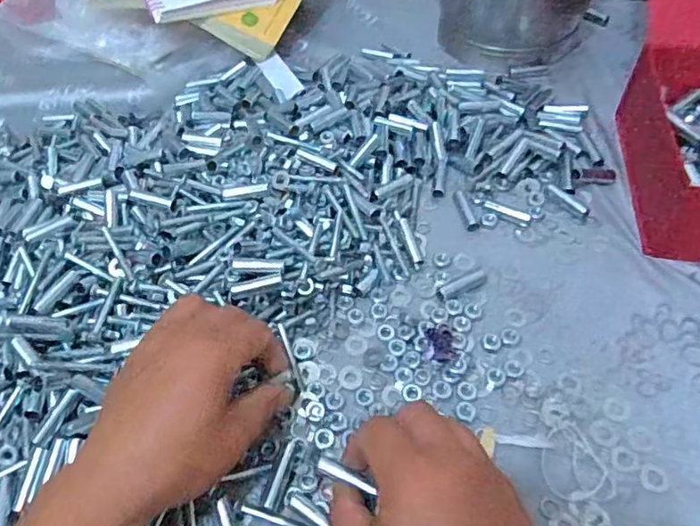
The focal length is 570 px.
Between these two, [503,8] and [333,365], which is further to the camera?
[503,8]

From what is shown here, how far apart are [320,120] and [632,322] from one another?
29.7 cm

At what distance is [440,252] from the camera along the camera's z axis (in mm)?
476

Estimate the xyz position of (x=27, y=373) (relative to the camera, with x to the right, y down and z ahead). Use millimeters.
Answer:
(-224, 76, 380)

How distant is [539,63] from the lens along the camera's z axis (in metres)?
0.62

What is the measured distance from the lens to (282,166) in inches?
19.01

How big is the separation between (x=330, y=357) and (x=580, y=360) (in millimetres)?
172

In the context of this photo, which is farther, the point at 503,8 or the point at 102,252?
the point at 503,8

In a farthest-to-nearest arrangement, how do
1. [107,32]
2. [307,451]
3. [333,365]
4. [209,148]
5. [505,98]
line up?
[107,32] > [505,98] > [209,148] > [333,365] > [307,451]

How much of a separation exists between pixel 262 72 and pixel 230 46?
0.178 feet

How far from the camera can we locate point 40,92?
61.9 centimetres

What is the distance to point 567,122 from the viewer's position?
564 millimetres

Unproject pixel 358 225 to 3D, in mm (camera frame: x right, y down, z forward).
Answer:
(5, -32, 460)

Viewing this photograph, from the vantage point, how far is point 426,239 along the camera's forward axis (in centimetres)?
48.6

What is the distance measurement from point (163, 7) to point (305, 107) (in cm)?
20.2

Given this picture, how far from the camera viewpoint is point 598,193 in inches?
20.24

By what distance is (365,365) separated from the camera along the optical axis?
41.8 centimetres

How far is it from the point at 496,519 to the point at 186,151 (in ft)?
1.22

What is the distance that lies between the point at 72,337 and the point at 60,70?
0.40 metres

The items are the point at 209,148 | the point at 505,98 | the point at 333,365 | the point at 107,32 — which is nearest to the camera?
the point at 333,365

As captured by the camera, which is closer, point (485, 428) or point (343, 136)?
point (485, 428)

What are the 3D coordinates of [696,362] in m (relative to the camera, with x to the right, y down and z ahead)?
(0.231, 0.064, 0.427)

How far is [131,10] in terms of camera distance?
2.132 feet
